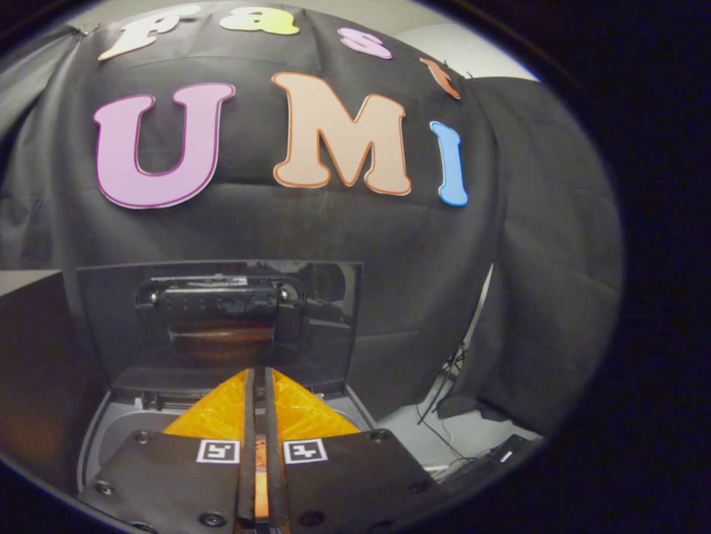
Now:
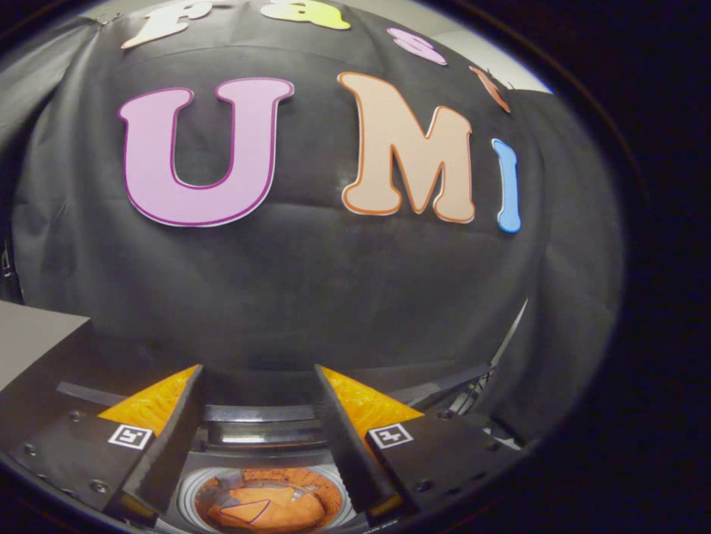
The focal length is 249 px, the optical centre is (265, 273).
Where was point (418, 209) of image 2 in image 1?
[349, 182]
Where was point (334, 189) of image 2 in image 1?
[270, 169]
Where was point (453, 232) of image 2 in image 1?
[390, 204]
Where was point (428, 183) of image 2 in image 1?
[357, 160]
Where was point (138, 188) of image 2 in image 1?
[107, 179]
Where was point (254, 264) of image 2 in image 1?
[203, 237]
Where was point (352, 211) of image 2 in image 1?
[284, 184]
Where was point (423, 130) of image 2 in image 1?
[351, 115]
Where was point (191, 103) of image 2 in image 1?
[152, 107]
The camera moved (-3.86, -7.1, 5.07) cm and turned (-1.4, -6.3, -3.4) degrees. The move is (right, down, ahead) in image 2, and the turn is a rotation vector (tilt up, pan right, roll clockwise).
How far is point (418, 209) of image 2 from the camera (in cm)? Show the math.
In image 1: (349, 182)
Lens distortion: too large to triangulate
Depth ≈ 34.7 cm
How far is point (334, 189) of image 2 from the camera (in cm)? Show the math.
In image 1: (270, 169)
Lens distortion: too large to triangulate
Depth ≈ 33.8 cm
